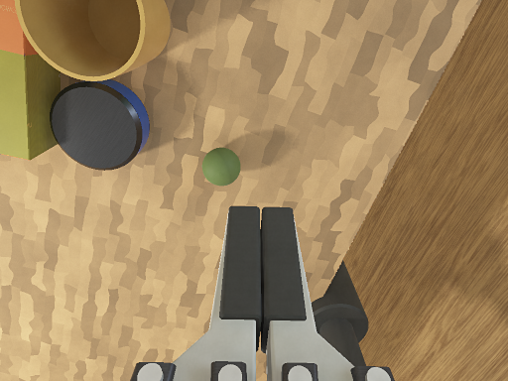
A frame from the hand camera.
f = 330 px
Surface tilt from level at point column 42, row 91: 90°
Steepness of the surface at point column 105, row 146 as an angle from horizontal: 0°
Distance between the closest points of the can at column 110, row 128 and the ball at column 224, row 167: 61 millimeters
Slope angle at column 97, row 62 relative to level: 88°
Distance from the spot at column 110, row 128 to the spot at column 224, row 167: 112 millimeters
